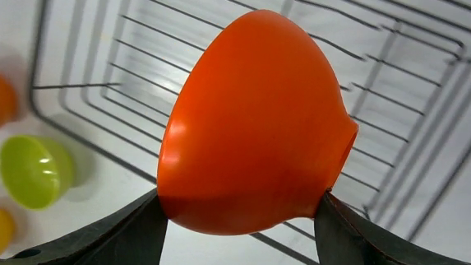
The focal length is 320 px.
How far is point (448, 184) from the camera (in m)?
0.341
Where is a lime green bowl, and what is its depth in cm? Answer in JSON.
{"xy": [35, 165], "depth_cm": 48.7}
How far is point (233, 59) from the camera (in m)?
0.112
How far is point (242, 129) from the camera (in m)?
0.111
